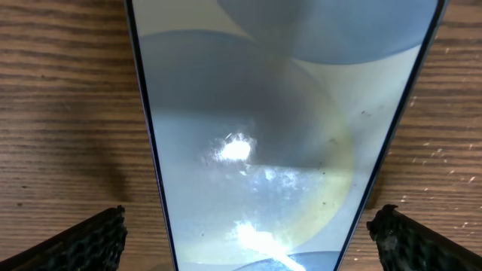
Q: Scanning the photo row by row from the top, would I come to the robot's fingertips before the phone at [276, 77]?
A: no
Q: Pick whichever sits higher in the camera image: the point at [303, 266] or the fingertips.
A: the fingertips
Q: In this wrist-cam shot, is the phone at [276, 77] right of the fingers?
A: yes
